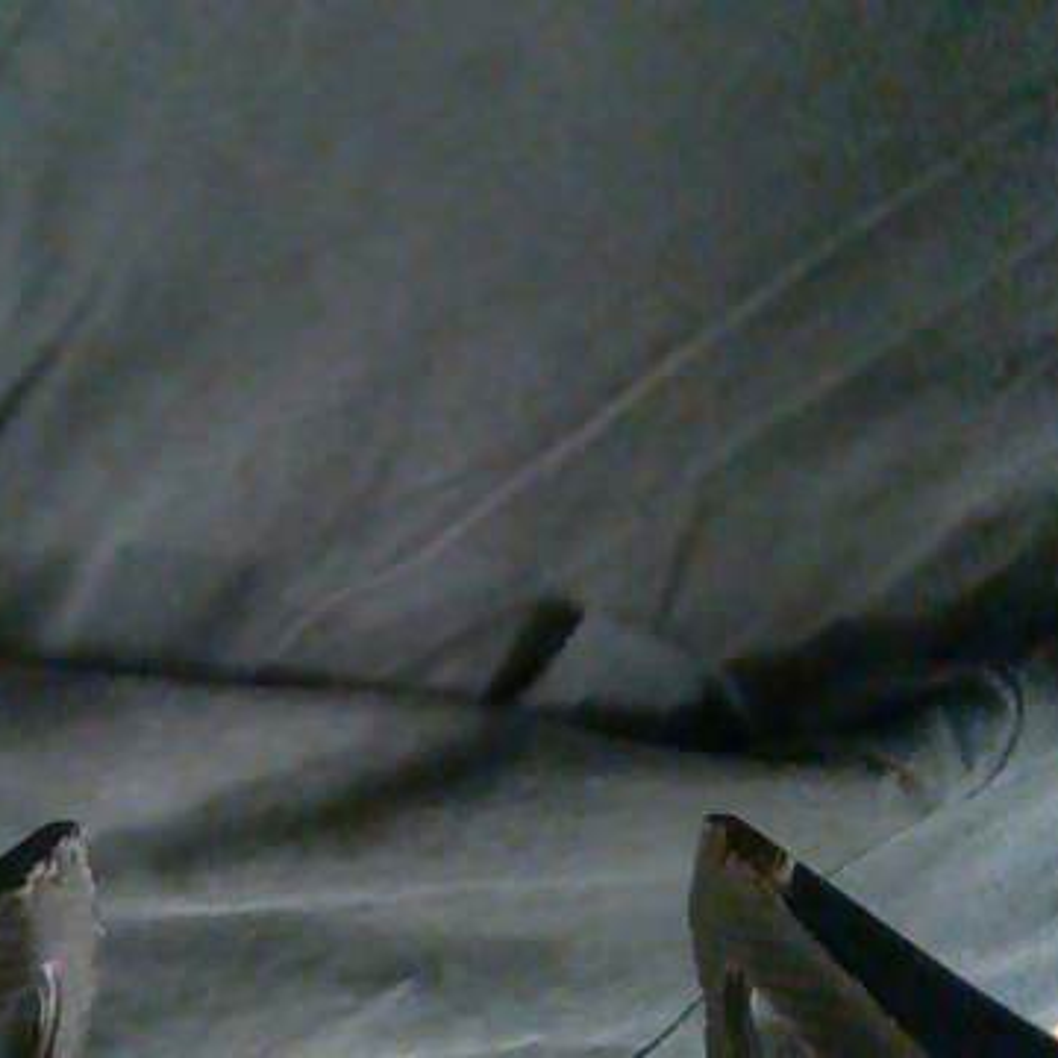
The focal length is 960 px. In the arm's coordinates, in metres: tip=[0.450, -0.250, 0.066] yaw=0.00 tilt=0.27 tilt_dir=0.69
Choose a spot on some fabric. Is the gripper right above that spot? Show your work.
Fabric: pixel (177, 351)
Going straight down, the gripper lands at: (309, 606)
Gap right in the image ≈ -0.020 m
Gap up in the image ≈ 0.044 m
Image right, in the arm's axes = (cos(yaw), sin(yaw)) = (cos(0.00), sin(0.00)) = (1.000, 0.000)
Image up, in the arm's axes = (-sin(yaw), cos(yaw)) = (0.000, 1.000)
Move = gap right · image right + gap up · image up = -0.020 · (1.000, 0.000) + 0.044 · (0.000, 1.000) = (-0.020, 0.044) m
New position = tip + move = (0.450, -0.250) + (-0.020, 0.044) = (0.430, -0.206) m
Length of the move = √((-0.020)² + 0.044²) = 0.048 m
Lined up (within 0.02 m)? 0.048 ≥ 0.02, so no
